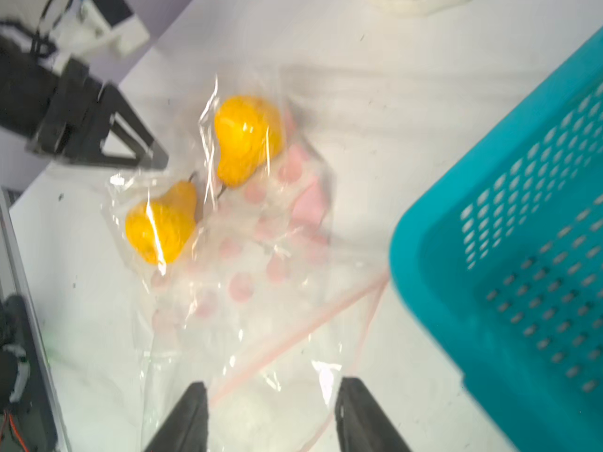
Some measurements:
Prompt: If the gripper sweeps from the far left of the camera view to the far right, does it pass the wrinkled orange-yellow pear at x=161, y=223 before or after passing its current position?
Response: before

Prompt: From the camera's view, which side of the gripper is the wrinkled orange-yellow pear not on, left or right?
Response: right

